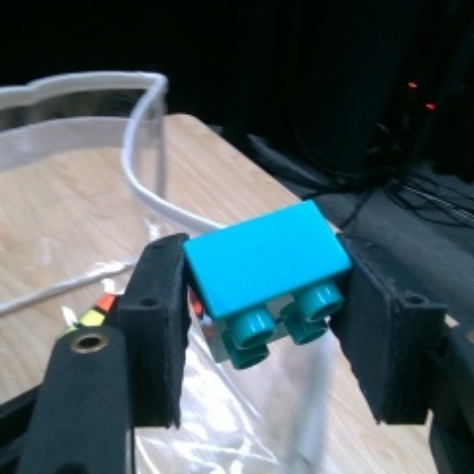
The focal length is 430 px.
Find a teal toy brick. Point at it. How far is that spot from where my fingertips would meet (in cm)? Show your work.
Where the fingertips would meet: pixel (258, 262), depth ≈ 11.2 cm
Teal toy brick: pixel (269, 263), depth ≈ 8.9 cm
Ahead = object depth - fingertip depth = 8.9 - 11.2 = -2.3 cm
Right of the fingertips ≈ 0.0 cm
Down from the fingertips ≈ -0.1 cm
Distance = sqrt(ahead^2 + right^2 + down^2) = sqrt((-2.3)^2 + 0.0^2 + (-0.1)^2) = 2.3 cm
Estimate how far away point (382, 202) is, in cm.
185.9
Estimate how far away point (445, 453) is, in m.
0.07
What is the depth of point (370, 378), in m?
0.08
